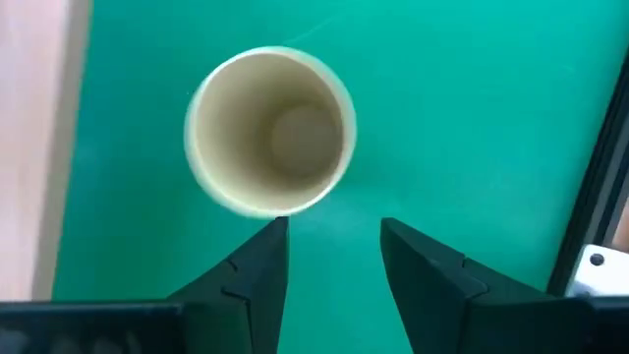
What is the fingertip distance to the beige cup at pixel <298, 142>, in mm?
It measures 174 mm.
